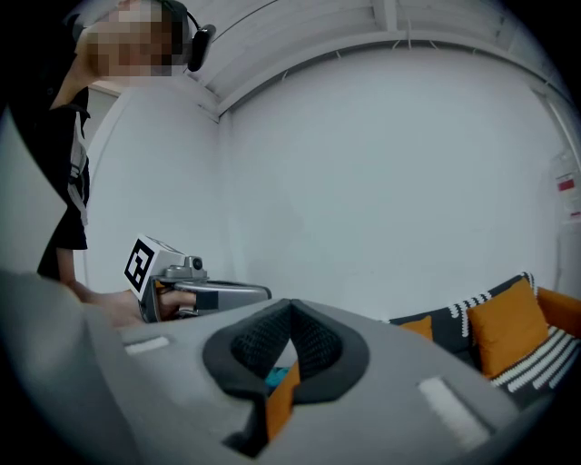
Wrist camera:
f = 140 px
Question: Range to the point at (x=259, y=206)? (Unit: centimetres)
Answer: About 96.1 cm.

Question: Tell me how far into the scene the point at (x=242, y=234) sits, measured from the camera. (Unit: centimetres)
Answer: It's 100.5 cm away.

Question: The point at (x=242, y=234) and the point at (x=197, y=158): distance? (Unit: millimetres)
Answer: About 771 mm apart.

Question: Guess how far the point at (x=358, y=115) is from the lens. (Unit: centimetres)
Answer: 70.8 cm.

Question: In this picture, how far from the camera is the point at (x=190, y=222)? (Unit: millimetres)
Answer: About 819 mm from the camera.

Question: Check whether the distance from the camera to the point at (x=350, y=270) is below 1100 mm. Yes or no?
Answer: yes

